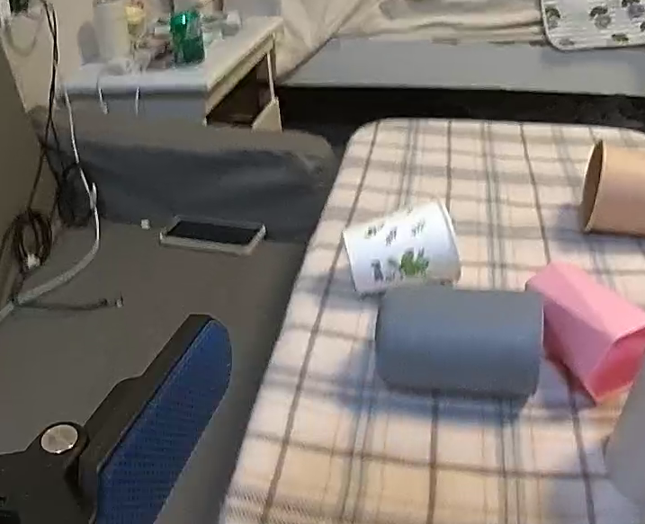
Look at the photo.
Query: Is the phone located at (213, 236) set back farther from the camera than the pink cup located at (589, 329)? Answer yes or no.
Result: yes
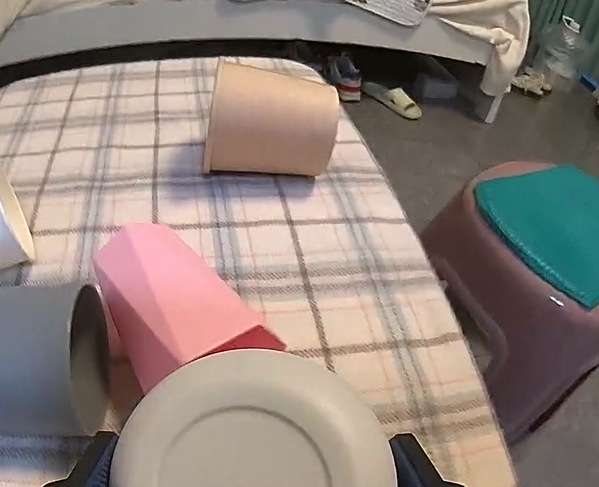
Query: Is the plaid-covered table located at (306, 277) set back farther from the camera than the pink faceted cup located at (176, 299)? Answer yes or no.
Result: yes
